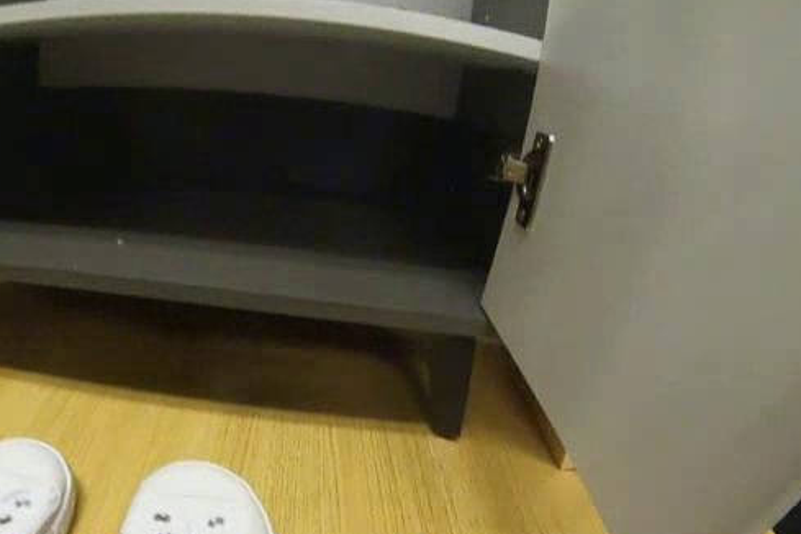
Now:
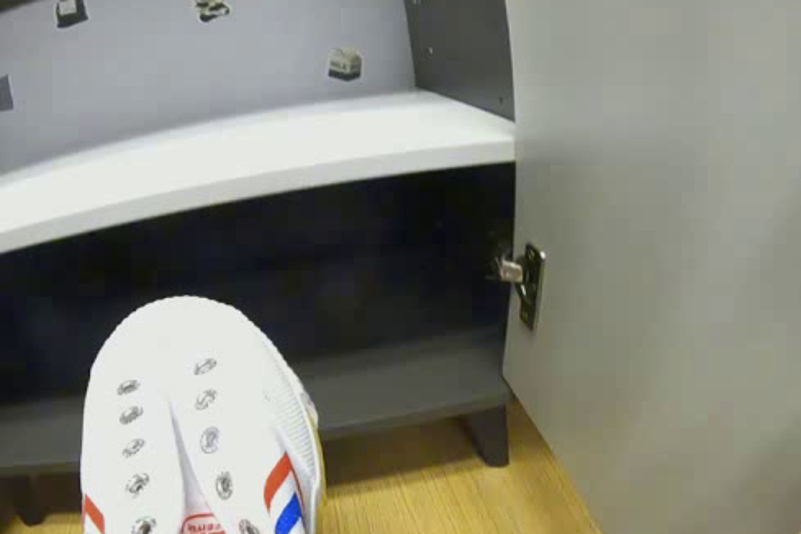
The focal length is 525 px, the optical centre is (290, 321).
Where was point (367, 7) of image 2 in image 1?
out of view
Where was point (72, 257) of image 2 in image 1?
[80, 132]
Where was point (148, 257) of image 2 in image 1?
[157, 154]
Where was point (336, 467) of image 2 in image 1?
[263, 390]
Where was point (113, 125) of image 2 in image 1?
hidden
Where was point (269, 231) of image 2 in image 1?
[280, 157]
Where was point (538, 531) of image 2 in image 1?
[478, 513]
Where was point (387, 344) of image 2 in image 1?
[364, 259]
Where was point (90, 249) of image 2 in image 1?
[100, 128]
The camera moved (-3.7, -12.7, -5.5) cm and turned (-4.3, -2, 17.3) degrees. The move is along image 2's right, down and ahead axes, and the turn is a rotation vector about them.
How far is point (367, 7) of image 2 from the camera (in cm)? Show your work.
Match in image 1: out of view, so can't triangulate
Depth ~ 50.2 cm
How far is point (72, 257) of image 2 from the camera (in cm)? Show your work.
Match in image 1: (80, 132)
Lens distortion: too large to triangulate
Depth ~ 61.1 cm
